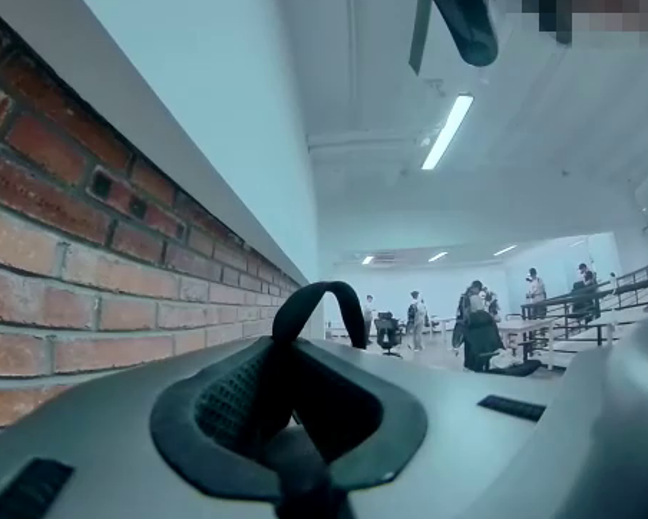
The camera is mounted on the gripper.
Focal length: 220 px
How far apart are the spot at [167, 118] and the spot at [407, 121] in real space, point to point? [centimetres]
269.9 cm.
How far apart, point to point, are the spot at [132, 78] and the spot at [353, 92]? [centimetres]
219.6 cm.
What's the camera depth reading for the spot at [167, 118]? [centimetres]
17.0 cm.
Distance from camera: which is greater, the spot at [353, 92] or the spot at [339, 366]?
The spot at [353, 92].
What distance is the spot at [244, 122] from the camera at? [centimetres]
37.7 cm.
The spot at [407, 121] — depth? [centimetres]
217.3 cm.
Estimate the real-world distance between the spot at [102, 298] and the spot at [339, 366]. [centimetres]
32.0 cm.
